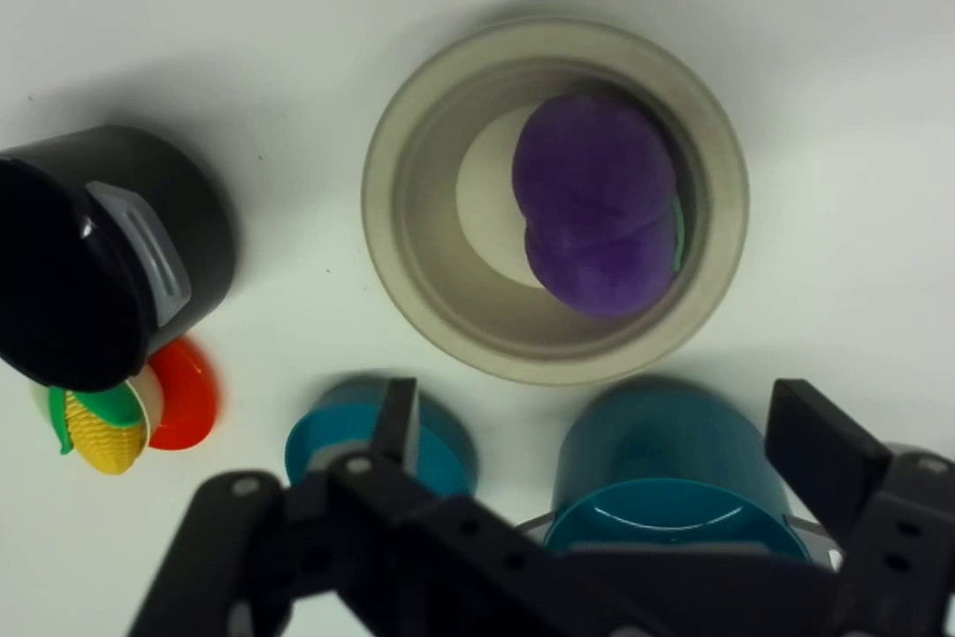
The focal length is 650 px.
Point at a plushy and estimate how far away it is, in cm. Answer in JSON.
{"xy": [596, 203], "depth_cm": 22.1}
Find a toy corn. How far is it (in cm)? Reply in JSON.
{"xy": [106, 433], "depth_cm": 37.0}
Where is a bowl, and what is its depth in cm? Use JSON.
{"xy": [424, 212], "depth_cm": 29.4}
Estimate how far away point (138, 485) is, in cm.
47.3
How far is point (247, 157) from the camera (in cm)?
32.7
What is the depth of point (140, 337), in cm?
28.4
